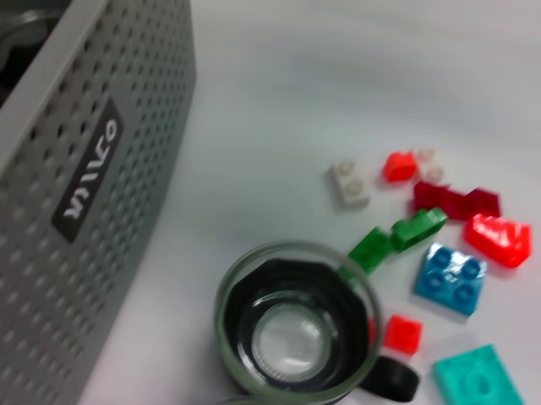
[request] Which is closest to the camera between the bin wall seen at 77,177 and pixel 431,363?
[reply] It's the bin wall seen at 77,177.
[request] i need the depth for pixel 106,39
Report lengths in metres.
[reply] Maybe 0.190 metres.
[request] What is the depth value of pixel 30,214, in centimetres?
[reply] 16.3 centimetres from the camera.
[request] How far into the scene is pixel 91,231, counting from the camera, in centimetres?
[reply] Somewhere near 20.7 centimetres.
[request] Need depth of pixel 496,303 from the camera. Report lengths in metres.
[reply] It's 0.279 metres away.
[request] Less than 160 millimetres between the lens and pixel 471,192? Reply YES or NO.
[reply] NO.
